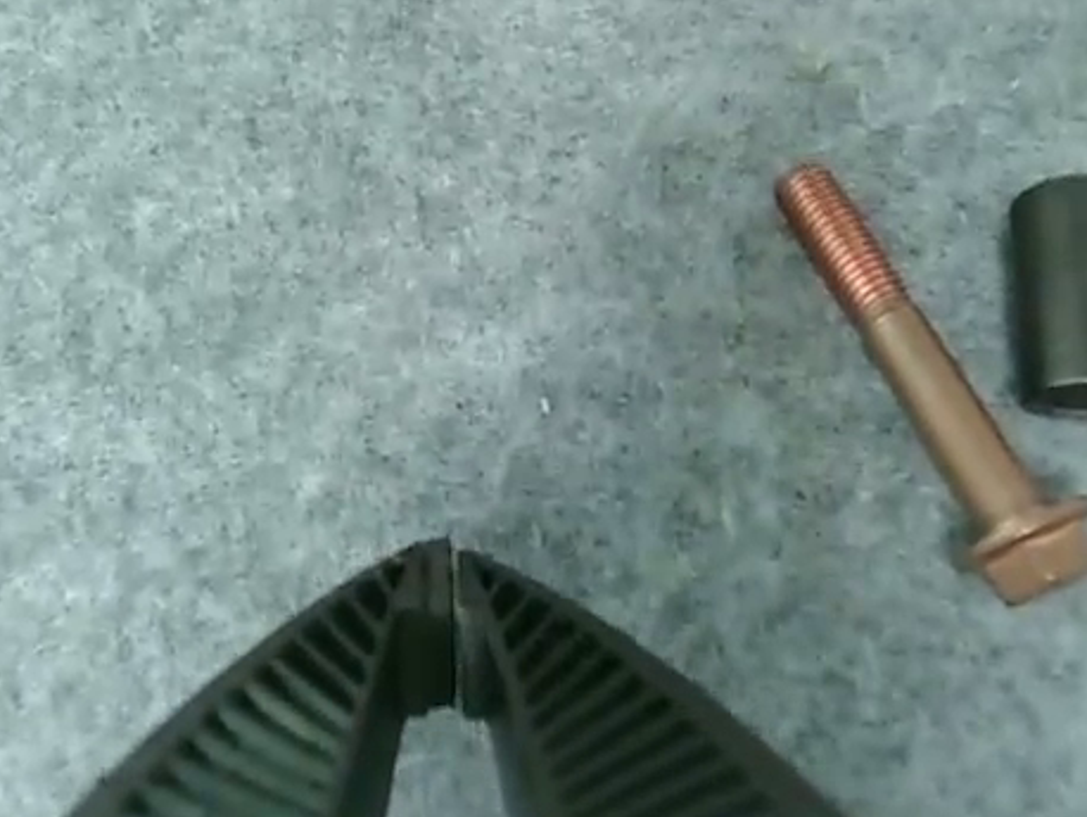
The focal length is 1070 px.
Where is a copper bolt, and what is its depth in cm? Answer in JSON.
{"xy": [1035, 545], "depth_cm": 14.6}
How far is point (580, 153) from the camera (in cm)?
18.6
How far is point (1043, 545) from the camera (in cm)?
14.5
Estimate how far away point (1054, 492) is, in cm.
16.4
